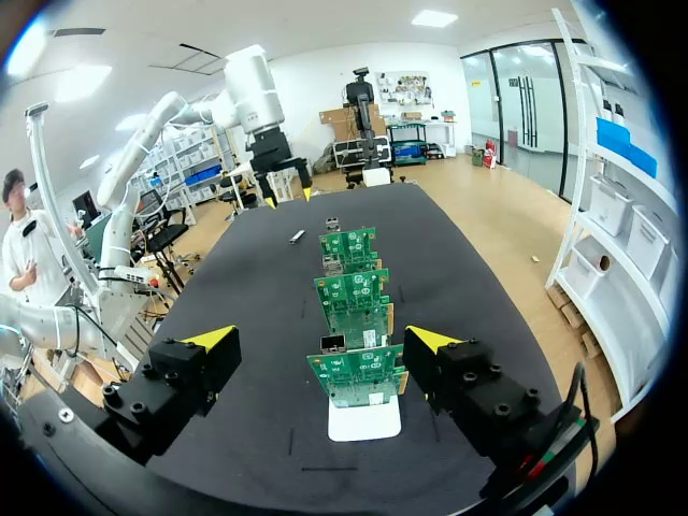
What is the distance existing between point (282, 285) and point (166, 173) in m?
4.504

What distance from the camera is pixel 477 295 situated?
1.006 feet

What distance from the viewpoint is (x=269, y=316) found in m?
0.368

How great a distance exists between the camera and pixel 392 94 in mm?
3121

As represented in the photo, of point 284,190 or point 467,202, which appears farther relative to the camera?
point 284,190

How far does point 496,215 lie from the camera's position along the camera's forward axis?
1763 mm

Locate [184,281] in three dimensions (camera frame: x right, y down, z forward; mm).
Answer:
(-1459, 308, 1930)

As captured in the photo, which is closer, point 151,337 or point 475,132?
point 151,337

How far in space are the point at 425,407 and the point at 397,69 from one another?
4.342 meters

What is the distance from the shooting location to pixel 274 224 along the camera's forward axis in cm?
67.6

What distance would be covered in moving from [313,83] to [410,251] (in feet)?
12.438

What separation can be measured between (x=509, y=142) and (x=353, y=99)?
3066 mm

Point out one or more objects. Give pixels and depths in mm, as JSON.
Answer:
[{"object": "circuit boards", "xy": [357, 374], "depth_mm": 146}, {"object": "small metal network port", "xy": [334, 344], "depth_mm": 132}, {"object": "optical module", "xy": [298, 235], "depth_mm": 572}]

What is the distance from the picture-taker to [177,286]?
62.22 inches

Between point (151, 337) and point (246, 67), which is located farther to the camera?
point (151, 337)

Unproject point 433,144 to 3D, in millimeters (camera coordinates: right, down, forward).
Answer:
(1871, -1911, 3467)

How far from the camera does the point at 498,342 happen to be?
0.229 metres

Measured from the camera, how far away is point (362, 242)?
26.1cm
